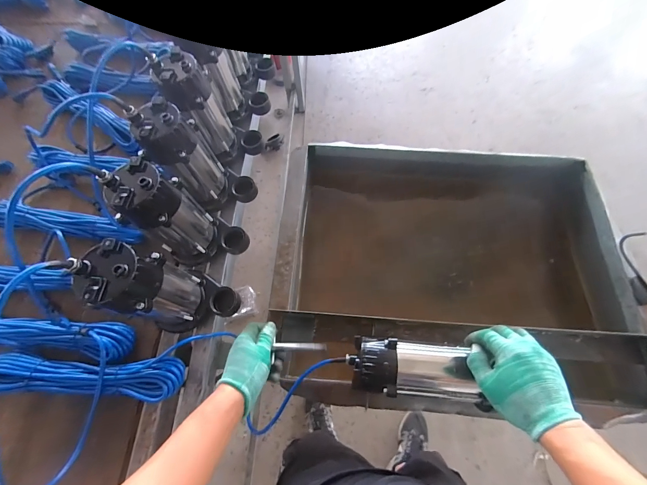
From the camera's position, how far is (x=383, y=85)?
180.9 centimetres

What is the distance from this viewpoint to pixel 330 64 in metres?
1.859

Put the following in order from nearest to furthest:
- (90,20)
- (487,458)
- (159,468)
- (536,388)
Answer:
1. (159,468)
2. (536,388)
3. (90,20)
4. (487,458)

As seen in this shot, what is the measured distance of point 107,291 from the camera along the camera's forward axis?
386mm

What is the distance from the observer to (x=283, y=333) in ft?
1.862

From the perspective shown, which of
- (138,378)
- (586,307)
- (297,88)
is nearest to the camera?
(138,378)

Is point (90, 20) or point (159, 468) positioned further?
point (90, 20)

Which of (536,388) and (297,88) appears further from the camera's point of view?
(297,88)

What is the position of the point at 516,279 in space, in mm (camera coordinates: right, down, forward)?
(482, 93, 731)

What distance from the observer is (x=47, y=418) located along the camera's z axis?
1.760 feet

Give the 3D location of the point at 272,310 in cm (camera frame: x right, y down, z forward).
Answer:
(-10.0, 13.5, 57.6)

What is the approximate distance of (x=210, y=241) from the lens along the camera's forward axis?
0.609 metres

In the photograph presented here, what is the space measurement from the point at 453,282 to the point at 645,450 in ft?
3.797

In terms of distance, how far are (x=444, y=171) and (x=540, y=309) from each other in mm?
414

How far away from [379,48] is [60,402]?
2278 millimetres

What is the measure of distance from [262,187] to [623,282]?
54.09 inches

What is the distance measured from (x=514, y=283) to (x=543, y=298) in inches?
2.93

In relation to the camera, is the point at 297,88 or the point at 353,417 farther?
the point at 297,88

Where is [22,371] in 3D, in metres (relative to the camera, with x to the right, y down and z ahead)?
(-0.531, 0.228, 0.517)

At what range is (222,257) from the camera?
625 mm

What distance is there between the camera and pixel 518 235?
0.735 meters

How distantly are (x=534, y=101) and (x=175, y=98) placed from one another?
209.1 cm

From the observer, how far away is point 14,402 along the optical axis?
0.533 meters
